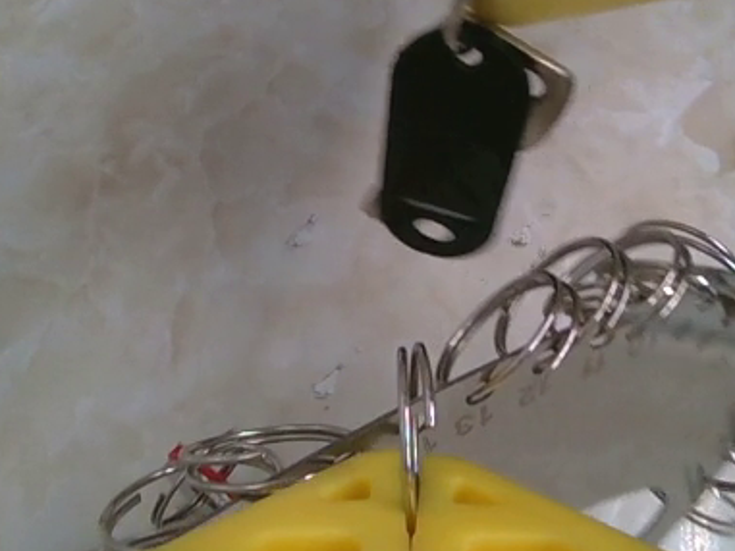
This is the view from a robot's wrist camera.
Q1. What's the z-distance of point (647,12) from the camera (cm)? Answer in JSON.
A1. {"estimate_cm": 31.4}

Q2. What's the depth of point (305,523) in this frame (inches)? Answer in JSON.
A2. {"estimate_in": 3.0}

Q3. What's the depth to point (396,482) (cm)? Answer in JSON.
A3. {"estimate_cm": 8.5}

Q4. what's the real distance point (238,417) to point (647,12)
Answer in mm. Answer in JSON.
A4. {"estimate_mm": 240}

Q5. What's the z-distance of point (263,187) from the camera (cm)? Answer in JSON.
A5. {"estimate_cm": 25.7}

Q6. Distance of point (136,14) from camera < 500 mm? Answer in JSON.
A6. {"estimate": true}

